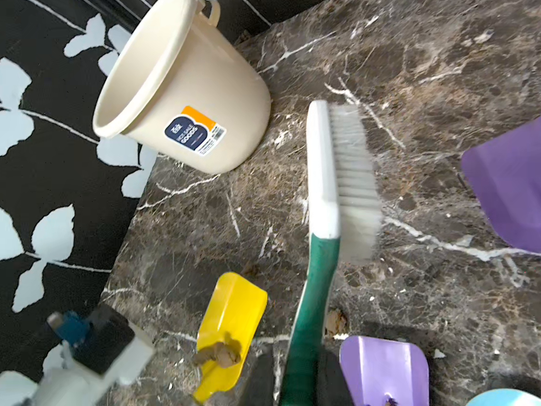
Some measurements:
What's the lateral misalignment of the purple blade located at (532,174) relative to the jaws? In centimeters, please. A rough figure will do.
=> 17 right
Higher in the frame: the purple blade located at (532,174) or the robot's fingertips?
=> The purple blade located at (532,174)
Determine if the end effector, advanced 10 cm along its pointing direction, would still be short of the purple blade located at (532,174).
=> Yes
